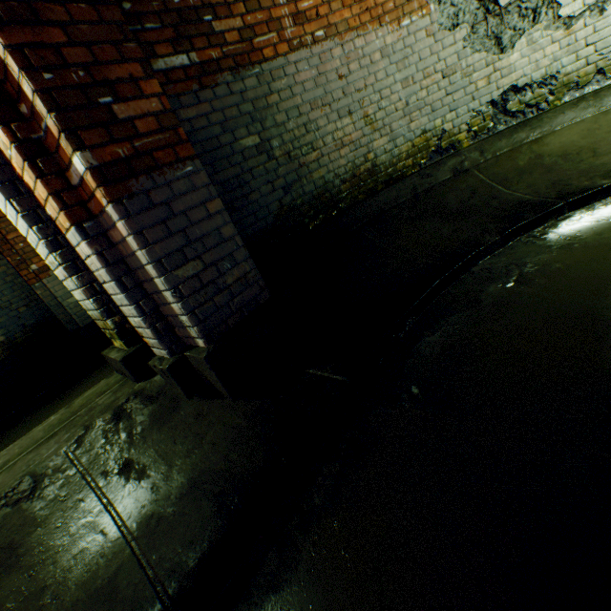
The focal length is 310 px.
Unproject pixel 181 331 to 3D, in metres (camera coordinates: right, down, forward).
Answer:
(-0.89, 0.19, 2.19)

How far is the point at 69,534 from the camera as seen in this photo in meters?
1.56

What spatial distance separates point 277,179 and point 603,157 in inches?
131

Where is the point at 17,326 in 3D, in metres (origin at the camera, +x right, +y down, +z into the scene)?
(-5.23, 0.39, 5.55)

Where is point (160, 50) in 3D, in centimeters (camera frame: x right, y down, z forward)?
(-117, -207, 247)

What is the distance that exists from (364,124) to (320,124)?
58cm

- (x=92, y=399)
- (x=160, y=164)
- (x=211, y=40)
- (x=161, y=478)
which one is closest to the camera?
(x=161, y=478)

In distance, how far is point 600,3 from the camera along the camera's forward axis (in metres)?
3.18

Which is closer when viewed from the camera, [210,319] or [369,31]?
[210,319]

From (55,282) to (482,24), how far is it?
723 cm

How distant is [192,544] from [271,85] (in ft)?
12.1

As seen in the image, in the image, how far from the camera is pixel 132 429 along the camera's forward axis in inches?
78.4

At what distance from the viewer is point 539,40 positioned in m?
3.42

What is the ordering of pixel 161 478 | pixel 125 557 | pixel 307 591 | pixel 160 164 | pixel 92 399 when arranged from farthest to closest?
pixel 92 399 → pixel 160 164 → pixel 161 478 → pixel 125 557 → pixel 307 591

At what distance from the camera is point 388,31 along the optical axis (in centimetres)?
338

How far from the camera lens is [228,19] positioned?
2760 mm

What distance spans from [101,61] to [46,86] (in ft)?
1.12

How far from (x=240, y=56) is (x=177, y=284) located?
7.88 feet

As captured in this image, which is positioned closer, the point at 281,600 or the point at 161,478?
the point at 281,600

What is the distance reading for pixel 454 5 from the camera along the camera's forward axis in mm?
3354

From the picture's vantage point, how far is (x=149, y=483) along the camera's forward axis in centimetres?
171

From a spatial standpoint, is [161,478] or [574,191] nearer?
[161,478]

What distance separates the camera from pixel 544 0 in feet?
10.7
